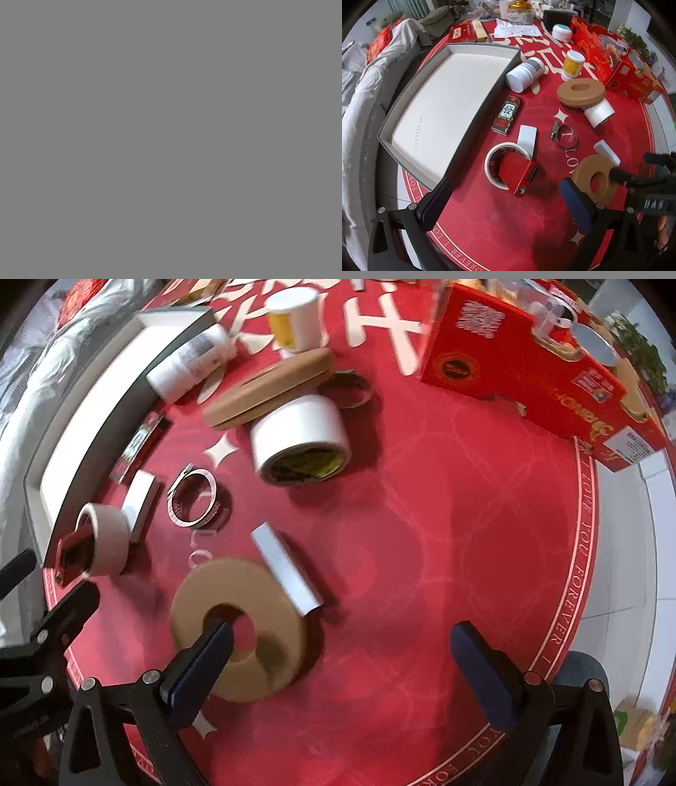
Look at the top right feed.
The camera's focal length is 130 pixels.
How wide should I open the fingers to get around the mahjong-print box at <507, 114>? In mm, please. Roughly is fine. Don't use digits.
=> twenty-three millimetres
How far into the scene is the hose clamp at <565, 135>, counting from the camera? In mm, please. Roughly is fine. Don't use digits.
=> one hundred seventy-eight millimetres
